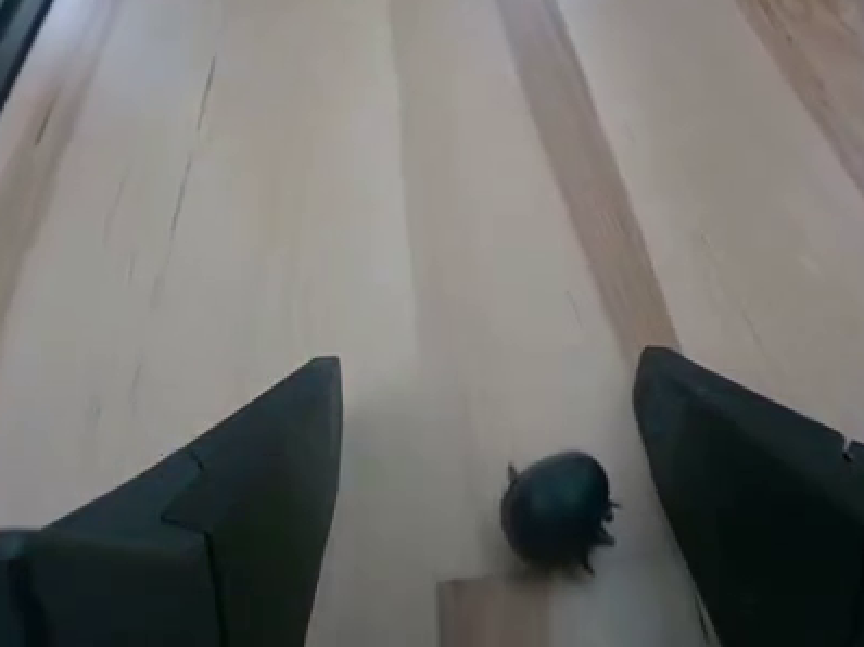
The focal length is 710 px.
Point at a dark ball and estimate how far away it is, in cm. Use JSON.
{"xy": [556, 504], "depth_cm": 9.4}
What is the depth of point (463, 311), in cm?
12.7
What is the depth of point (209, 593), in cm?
5.7
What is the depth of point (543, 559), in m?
0.097
